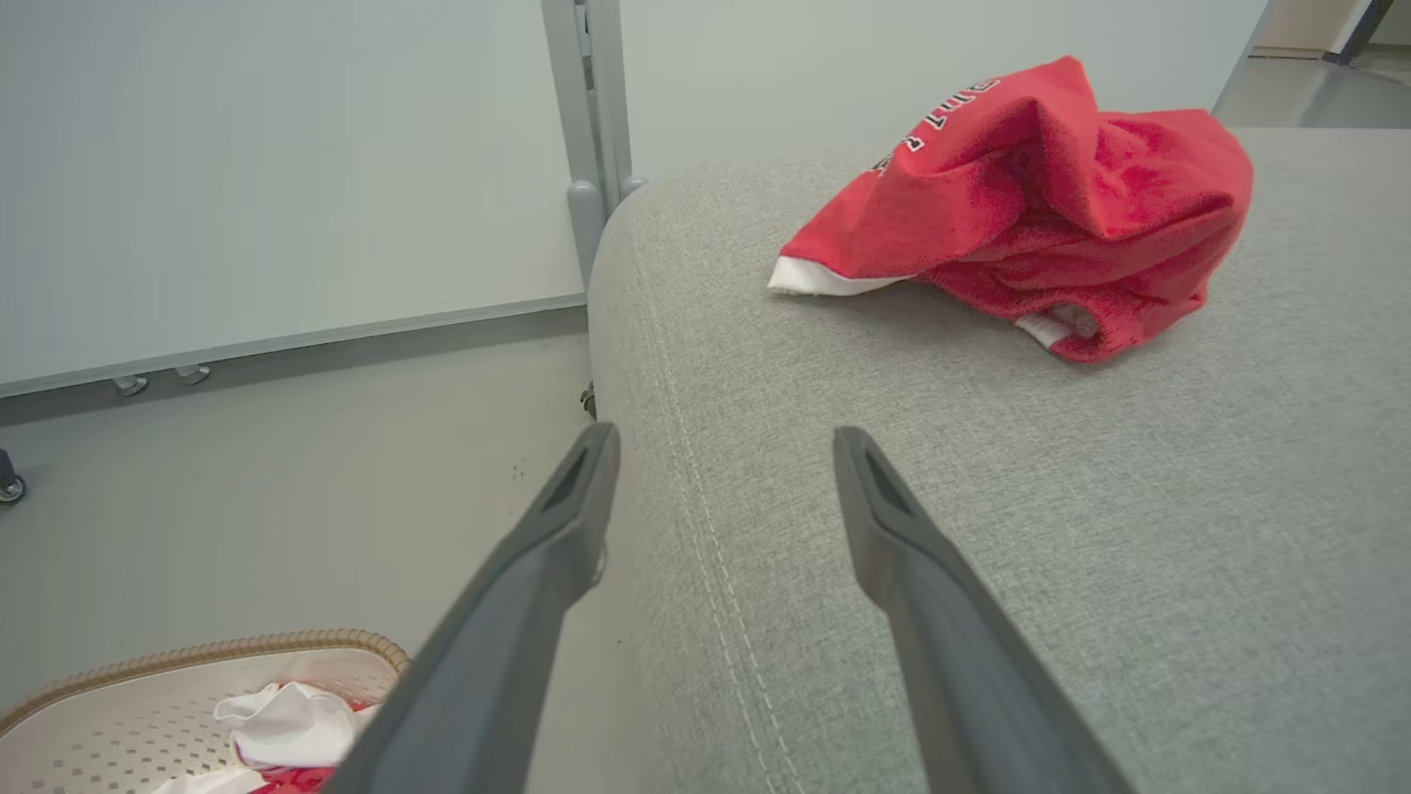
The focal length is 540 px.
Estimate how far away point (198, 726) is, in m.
0.368
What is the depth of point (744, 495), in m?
0.207
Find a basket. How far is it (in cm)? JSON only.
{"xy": [115, 731], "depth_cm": 34.4}
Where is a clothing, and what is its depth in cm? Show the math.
Location: (1061, 207)
Opposite edges: (992, 315), (1051, 62)
Size in the image = √((1051 − 992)² + (315 − 62)²) = 260 px
True size ≈ 9.6 cm
Distance from the camera = focal length × true size / size in the image = 540 × 9.6 / 260 = 19.9 cm
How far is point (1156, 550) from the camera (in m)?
0.164
